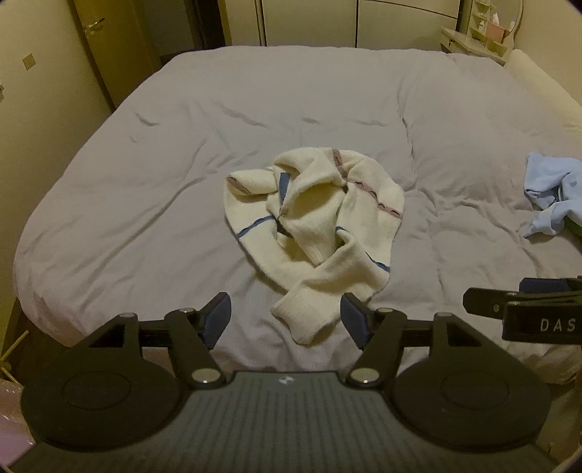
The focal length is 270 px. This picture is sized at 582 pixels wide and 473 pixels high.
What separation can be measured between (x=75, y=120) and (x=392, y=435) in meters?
2.085

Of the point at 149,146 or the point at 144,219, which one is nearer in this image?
the point at 144,219

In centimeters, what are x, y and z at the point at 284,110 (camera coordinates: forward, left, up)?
(82.1, 1.4, 39.6)

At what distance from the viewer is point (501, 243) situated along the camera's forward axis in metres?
0.512

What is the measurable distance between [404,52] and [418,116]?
0.658m

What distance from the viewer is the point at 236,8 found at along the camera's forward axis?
1.681m

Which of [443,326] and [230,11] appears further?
[230,11]

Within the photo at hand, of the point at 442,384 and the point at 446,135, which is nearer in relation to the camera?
the point at 442,384

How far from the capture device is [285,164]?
54.4 centimetres

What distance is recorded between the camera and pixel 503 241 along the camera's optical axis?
0.512 metres

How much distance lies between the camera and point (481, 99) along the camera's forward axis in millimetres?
751

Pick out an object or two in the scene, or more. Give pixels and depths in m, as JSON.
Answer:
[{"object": "cream sweater", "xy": [317, 215], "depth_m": 0.473}]

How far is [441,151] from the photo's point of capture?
2.143ft

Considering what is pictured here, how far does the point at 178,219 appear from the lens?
598mm

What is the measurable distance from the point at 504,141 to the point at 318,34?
1.985m

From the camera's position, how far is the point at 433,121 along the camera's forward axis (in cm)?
72.5

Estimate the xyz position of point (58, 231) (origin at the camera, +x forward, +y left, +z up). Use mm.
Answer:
(605, 714, 1)

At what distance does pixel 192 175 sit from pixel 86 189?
39.6 centimetres
